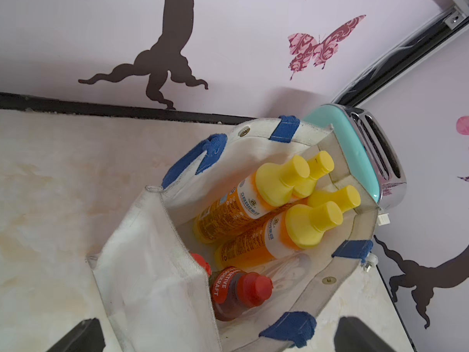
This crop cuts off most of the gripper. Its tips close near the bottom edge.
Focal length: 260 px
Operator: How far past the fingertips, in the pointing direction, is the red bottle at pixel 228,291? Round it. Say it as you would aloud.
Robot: Thirteen centimetres
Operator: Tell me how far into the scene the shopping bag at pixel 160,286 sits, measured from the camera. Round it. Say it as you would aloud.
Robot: Twenty-three centimetres
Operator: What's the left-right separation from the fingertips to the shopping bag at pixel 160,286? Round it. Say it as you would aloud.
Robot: Left by five centimetres
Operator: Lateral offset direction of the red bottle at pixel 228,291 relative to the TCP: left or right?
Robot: Right
